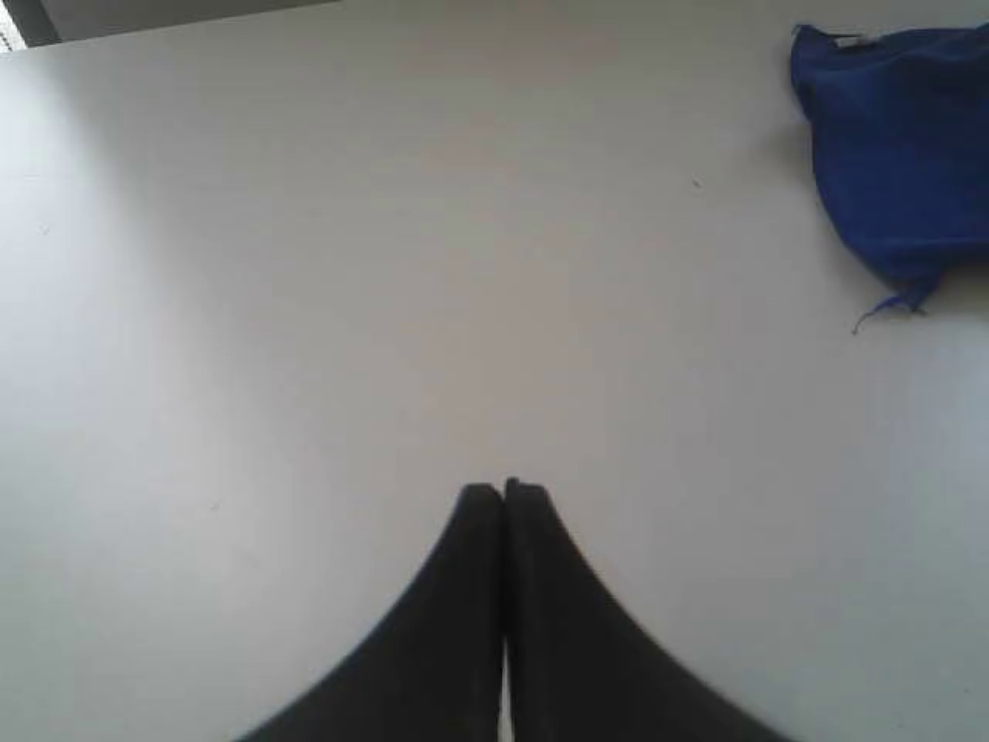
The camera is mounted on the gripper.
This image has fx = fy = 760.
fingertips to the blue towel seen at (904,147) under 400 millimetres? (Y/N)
Y

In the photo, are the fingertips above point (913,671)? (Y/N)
Y

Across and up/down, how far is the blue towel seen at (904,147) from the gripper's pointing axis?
right: 193 millimetres and up: 28 millimetres

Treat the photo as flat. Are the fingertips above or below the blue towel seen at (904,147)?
below

